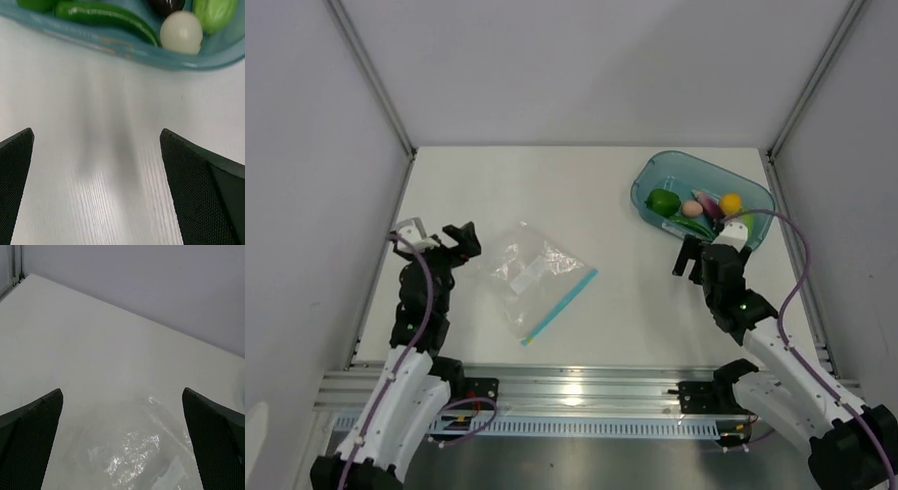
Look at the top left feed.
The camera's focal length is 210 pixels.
From the hand's current position, the long green vegetable near (105, 14) is to the right.
Measured along the approach axis, the fingertips are short of the long green vegetable near (105, 14) by 208 mm.
